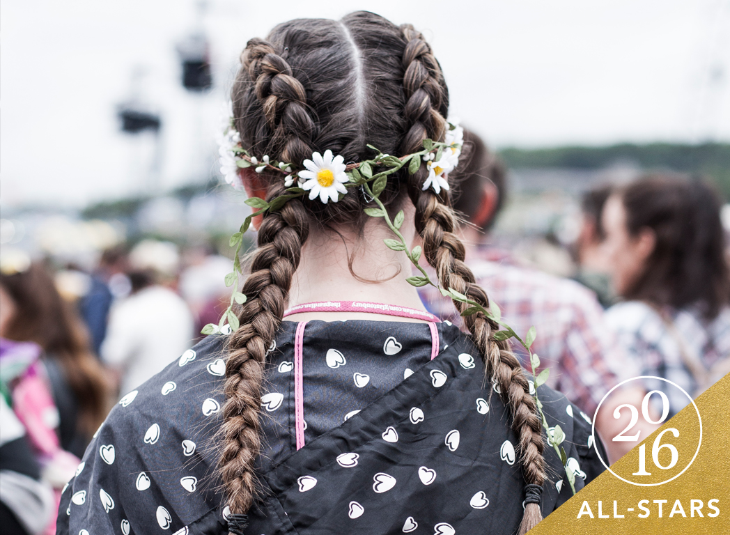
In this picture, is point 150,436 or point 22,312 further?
point 22,312

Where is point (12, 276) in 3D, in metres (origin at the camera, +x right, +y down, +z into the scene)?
(-2.07, 0.06, 3.42)

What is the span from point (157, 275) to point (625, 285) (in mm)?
4297

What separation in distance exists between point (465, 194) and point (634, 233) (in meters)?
0.92

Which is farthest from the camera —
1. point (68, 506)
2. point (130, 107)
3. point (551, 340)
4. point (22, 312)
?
point (130, 107)

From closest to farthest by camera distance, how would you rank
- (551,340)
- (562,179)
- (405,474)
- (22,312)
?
(405,474) < (551,340) < (22,312) < (562,179)

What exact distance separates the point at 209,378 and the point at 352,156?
19.5 inches

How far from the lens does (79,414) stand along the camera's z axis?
324cm

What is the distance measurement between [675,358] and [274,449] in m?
2.05

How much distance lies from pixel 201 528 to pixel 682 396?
71.5 inches

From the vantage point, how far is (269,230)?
1107 millimetres

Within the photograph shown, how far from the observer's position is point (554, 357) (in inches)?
91.0

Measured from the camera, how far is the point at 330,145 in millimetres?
1122

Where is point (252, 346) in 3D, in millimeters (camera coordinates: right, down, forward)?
(-196, 138, 1016)

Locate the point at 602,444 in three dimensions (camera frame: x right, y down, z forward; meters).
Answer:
(0.52, 0.39, 1.27)

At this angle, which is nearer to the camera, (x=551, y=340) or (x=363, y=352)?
(x=363, y=352)

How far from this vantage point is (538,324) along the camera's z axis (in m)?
2.33

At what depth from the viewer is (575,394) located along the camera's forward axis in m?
2.31

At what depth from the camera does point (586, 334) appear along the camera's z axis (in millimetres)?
2318

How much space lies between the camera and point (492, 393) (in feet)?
3.55

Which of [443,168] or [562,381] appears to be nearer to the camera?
[443,168]

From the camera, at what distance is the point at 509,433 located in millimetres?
1071

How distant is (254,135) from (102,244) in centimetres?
2062
